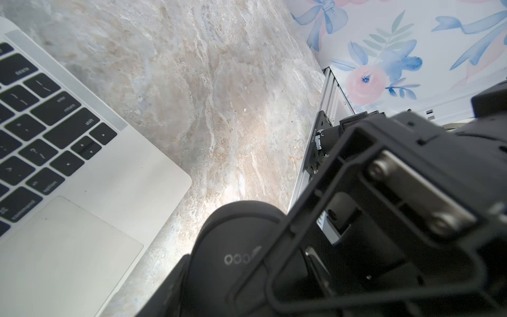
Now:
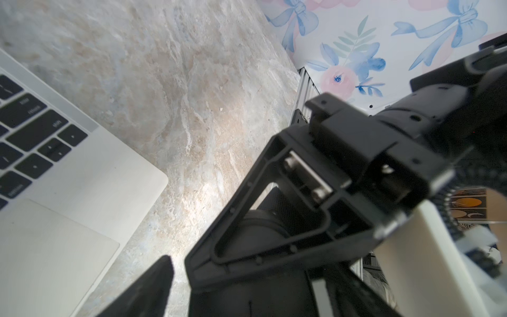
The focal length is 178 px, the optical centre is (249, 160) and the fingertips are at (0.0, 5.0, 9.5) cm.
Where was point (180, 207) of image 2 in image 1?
[202, 210]
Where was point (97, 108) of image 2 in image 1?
[126, 107]
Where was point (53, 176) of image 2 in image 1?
[84, 174]
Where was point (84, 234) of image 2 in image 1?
[110, 234]
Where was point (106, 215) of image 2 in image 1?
[131, 215]
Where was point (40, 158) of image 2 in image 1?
[73, 156]
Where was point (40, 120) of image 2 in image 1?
[74, 118]
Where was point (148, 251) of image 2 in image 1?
[170, 253]
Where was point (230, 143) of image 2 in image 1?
[252, 145]
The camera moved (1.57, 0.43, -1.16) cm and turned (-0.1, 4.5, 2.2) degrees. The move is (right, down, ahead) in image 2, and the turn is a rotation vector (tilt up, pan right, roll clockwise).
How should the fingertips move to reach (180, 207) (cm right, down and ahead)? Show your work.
Same point in image 1: (202, 210)
Lens distortion: small
Without the rotation = (202, 210) rotated by (0.1, -4.5, -2.2) degrees = (189, 213)
Shift in x = 189 - 180 = 9 px, too small to triangulate
Depth ~ 24.6 cm
Right of the camera ~ -9.6 cm
Down from the camera ~ 6.1 cm
From the fingertips = (right, down, depth) - fingertips = (-9.6, 6.1, 24.6) - (0.0, 5.0, 9.5) = (-9.6, 1.1, 15.1) cm
Between the fingers? no
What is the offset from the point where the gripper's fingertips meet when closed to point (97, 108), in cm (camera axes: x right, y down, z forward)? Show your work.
Same point in image 1: (126, 107)
Lens distortion: small
Without the rotation = (126, 107) rotated by (0.1, -4.5, -2.2) degrees = (102, 109)
Shift in x = 102 - 97 = 5 px, too small to triangulate
Depth ~ 20.5 cm
Right of the camera ~ -17.6 cm
Down from the camera ~ -5.7 cm
From the fingertips = (right, down, depth) - fingertips = (-17.6, -5.7, 20.5) - (0.0, 5.0, 9.5) = (-17.6, -10.7, 11.0) cm
Between the fingers? no
